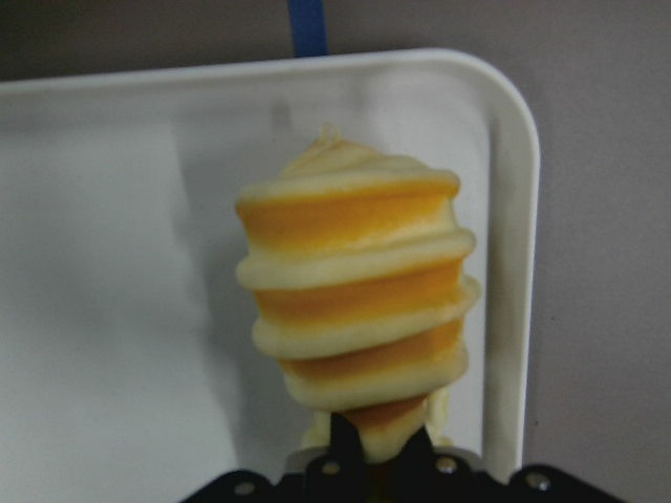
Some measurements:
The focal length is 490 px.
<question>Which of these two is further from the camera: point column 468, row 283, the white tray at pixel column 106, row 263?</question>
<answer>The white tray at pixel column 106, row 263, I'd say.</answer>
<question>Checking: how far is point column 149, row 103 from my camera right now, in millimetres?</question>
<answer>Depth: 141 millimetres.</answer>
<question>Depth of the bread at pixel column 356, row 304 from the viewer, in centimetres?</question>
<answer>Estimated at 11.7 centimetres.</answer>
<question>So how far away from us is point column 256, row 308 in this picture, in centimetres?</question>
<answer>Depth: 16.5 centimetres.</answer>
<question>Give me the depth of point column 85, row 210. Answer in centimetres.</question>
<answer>I'd estimate 15.0 centimetres.</answer>
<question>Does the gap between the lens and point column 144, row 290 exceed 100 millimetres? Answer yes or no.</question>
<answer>yes</answer>
